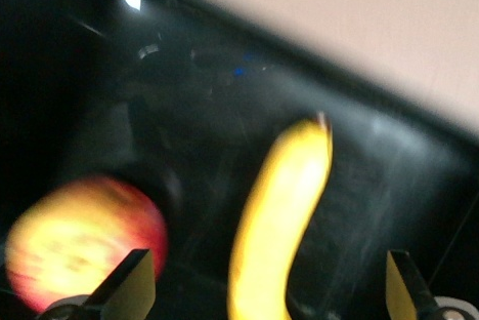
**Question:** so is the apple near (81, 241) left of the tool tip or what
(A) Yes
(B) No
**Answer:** (A) Yes

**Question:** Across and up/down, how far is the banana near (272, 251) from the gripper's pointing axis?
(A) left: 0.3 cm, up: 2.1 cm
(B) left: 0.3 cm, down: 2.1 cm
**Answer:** (B) left: 0.3 cm, down: 2.1 cm

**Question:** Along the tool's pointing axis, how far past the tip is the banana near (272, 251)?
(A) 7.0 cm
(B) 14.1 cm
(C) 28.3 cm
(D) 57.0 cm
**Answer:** (A) 7.0 cm

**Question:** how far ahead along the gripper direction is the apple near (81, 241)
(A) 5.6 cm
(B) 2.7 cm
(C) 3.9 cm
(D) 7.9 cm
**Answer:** (C) 3.9 cm

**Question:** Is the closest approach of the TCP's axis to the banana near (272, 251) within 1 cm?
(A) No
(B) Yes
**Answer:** (A) No

